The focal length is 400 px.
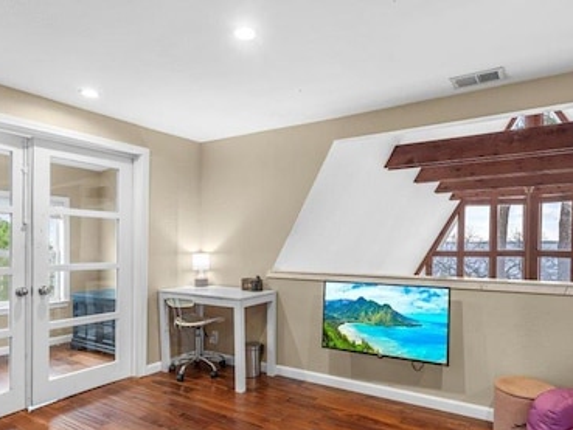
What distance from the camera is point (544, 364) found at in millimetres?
2778

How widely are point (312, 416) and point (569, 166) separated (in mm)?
3538

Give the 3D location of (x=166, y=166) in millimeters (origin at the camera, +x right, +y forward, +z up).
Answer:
(-1272, 4428, 496)

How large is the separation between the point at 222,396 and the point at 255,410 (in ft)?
1.44

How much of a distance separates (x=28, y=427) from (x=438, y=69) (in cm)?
390

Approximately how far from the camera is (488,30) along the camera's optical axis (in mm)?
2295

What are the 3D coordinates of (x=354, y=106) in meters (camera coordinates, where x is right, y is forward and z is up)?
(0.60, 3.53, 0.92)

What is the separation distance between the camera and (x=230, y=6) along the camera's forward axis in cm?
213

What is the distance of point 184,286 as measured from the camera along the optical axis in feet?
15.0

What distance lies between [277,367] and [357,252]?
6.35 ft

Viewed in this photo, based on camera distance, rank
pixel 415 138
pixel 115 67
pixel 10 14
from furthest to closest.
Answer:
pixel 415 138
pixel 115 67
pixel 10 14

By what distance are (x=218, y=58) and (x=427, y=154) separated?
2297mm

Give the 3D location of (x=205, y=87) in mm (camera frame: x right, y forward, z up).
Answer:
(-607, 3183, 956)

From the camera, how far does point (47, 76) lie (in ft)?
10.0

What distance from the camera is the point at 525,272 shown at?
7.56 meters

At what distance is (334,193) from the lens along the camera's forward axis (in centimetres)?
429

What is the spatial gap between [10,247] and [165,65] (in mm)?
1927

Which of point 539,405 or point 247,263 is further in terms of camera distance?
point 247,263

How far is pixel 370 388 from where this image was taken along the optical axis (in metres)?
3.51

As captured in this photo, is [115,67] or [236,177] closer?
[115,67]

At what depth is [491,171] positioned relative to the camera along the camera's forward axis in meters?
4.36

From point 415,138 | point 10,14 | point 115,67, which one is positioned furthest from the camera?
point 415,138
